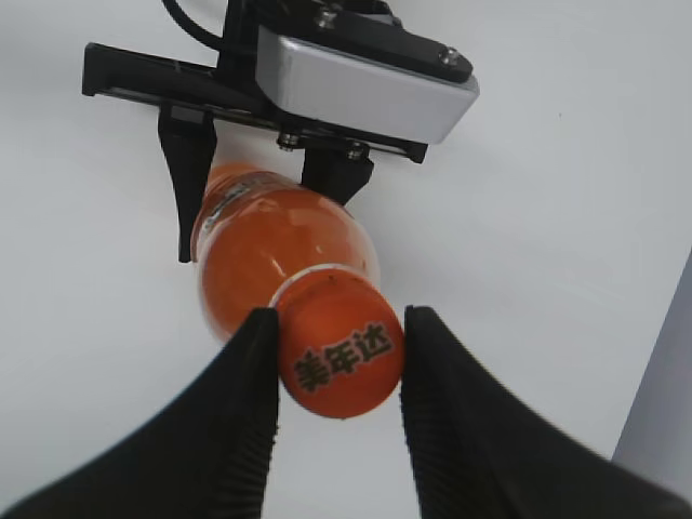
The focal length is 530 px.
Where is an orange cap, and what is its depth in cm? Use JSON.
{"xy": [342, 334], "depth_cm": 11.3}
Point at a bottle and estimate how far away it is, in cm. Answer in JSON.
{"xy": [277, 245], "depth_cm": 15.2}
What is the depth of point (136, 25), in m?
0.310
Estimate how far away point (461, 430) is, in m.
0.074
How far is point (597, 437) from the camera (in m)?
0.460
